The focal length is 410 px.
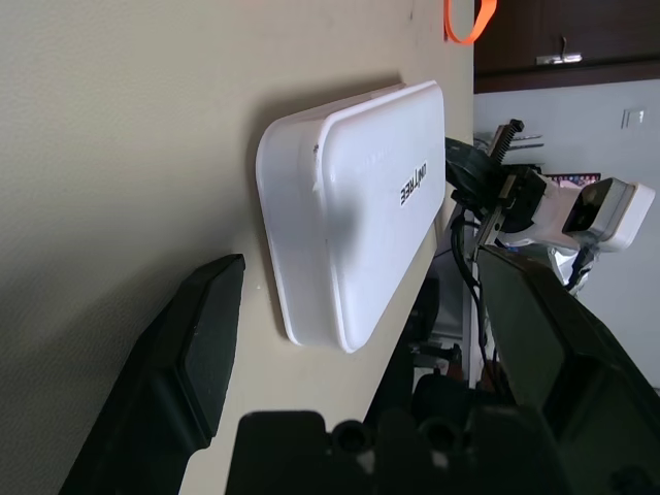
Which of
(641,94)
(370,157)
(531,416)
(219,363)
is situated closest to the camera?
(531,416)

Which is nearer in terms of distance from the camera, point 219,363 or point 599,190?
point 219,363

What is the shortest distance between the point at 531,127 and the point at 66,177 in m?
2.25

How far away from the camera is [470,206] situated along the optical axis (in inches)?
14.20

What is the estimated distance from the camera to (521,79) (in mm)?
1937

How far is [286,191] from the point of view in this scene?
137mm

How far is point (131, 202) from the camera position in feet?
0.33

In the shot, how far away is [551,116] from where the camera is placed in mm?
1941

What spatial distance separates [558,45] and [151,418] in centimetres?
225.9

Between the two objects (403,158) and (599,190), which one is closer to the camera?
(403,158)

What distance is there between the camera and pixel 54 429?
3.45 inches

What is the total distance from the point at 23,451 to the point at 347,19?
210 millimetres

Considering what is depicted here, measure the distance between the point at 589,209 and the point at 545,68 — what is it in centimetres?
196.2

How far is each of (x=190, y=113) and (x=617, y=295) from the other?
2583 millimetres

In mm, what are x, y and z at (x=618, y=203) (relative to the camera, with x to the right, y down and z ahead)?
(197, -32, 277)

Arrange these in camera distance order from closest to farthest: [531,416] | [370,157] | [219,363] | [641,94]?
[531,416]
[219,363]
[370,157]
[641,94]

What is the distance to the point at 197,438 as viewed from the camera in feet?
0.28

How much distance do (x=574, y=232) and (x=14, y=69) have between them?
0.33 meters

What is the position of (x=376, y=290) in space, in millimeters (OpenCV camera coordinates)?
(20, 18, 180)

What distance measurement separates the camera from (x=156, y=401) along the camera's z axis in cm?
7.4

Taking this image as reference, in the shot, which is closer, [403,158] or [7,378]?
[7,378]

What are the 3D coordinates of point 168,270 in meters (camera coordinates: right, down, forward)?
(-0.045, 0.006, 0.112)

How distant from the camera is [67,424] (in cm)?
9.0
